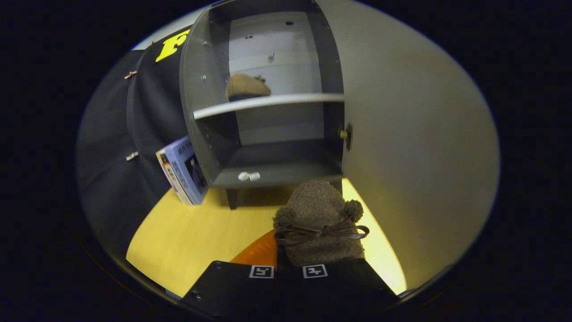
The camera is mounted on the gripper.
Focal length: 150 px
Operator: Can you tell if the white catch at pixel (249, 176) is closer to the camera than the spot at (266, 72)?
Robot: Yes.
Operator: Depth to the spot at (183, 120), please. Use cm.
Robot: Roughly 61.7 cm.
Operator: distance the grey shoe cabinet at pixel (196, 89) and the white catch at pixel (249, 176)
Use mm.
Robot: Roughly 288 mm.
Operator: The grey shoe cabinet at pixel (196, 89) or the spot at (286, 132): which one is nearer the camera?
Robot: The grey shoe cabinet at pixel (196, 89).
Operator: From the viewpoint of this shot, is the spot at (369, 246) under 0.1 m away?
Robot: No.
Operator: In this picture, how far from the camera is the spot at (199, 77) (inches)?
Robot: Roughly 9.8 in.
